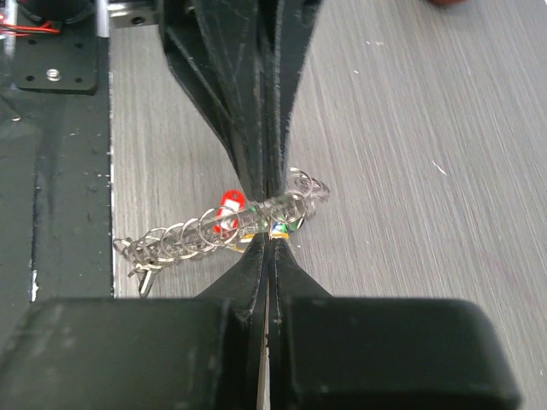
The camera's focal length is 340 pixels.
For the log: distance between the surface at (229,254) and the surface at (249,96)? A rough figure will do. Reply in plain English. Around 9 inches.
Camera distance of the surface at (500,102)? A rough figure will do. Reply in plain English. 19 inches or so.
How far does the camera sit from the surface at (229,254)? A rough figure will do. Reply in plain English. That's 12 inches.
Is the surface at (417,32) further away from the camera than the surface at (112,78)? Yes or no? yes
Quick sanity check: the surface at (508,129) more than 24 inches out from the camera? Yes or no? no
How far does the surface at (249,96) lie from the point of view of this shot? A rough figure will do. Reply in plain English. Close to 5 inches.
Distance, the surface at (417,32) to the surface at (112,78)? A rough figure will do. Reply in plain English. approx 16 inches
